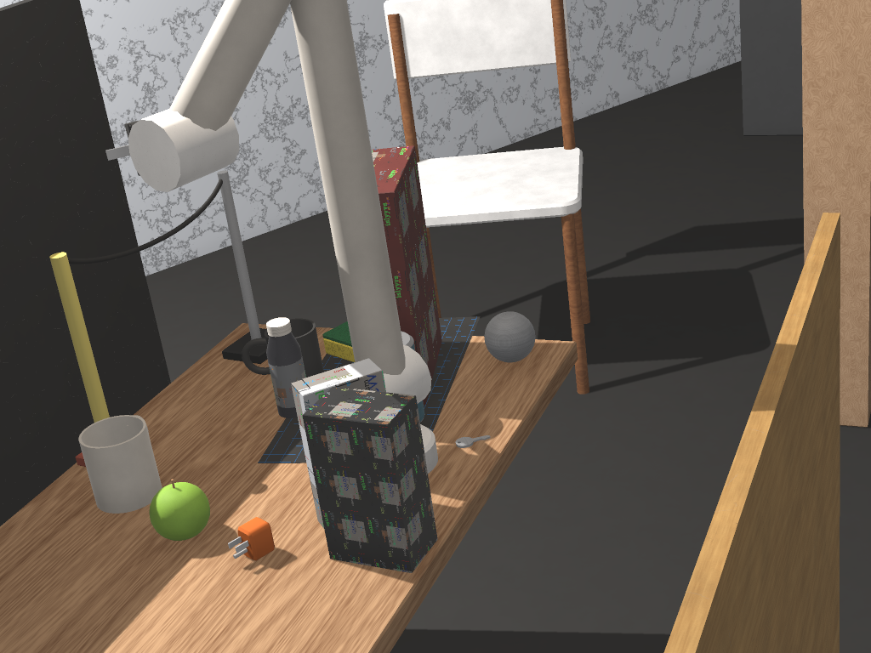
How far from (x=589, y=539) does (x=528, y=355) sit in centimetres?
76.5

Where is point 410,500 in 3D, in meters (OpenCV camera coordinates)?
(-0.025, 0.174, 1.276)

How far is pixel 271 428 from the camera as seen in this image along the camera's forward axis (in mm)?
1619

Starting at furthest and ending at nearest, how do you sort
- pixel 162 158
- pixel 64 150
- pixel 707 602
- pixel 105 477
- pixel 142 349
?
pixel 142 349
pixel 64 150
pixel 105 477
pixel 162 158
pixel 707 602

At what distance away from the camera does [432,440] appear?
146.8cm

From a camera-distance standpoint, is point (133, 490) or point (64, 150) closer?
point (133, 490)

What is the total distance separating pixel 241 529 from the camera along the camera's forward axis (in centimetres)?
134.2

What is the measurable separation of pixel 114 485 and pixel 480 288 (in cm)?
215.3

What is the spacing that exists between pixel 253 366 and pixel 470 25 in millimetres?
1487

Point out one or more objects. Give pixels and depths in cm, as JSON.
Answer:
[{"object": "plug", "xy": [253, 539], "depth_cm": 133.5}, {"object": "ball", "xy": [509, 337], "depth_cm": 166.1}]

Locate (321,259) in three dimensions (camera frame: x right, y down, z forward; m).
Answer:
(-0.350, -0.204, 3.904)

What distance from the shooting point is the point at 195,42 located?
3.876 meters

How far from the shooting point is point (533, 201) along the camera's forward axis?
2.744 metres

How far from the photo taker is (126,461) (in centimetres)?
145.1

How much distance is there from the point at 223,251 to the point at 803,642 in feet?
9.702

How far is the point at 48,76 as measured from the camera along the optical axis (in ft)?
5.795

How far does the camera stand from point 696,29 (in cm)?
523.7

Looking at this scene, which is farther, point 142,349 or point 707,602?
point 142,349
